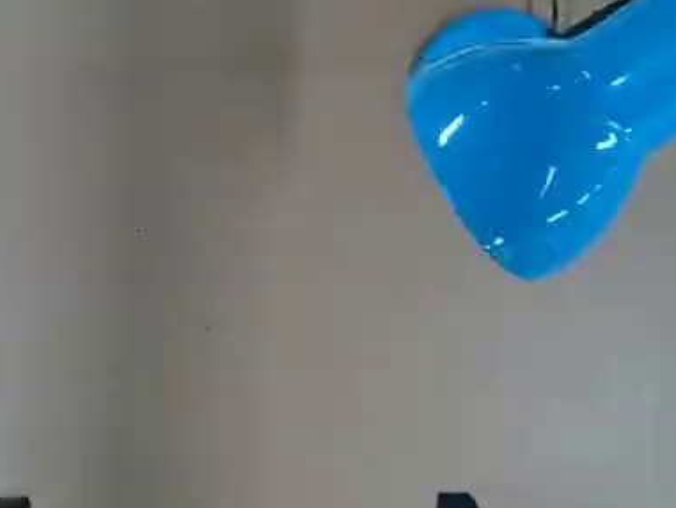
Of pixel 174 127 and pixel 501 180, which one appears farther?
pixel 174 127

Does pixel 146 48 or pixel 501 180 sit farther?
pixel 146 48

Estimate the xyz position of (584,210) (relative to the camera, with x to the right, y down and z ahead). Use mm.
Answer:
(94, -17, 273)

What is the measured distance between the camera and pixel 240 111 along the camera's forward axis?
1.893 feet

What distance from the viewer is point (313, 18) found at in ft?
1.90

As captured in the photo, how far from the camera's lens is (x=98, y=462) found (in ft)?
1.89

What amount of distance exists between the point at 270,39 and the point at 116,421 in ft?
1.15

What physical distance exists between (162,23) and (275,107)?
12.0 cm

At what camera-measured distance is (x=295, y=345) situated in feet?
1.91

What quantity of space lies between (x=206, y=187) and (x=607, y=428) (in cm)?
39.5

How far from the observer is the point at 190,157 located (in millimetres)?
575

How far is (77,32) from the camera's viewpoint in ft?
1.86

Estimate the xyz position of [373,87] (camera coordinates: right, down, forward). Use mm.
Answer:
(29, -139, 583)

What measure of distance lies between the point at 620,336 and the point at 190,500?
1.278ft

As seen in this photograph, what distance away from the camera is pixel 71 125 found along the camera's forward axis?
569 millimetres

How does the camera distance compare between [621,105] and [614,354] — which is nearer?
[621,105]

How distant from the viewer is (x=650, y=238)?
597mm

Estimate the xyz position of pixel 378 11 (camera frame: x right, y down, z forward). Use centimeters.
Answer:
(3.3, -20.4, 58.2)

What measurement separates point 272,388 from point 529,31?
1.180ft

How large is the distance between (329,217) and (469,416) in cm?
20.6

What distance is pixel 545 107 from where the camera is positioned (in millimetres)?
263
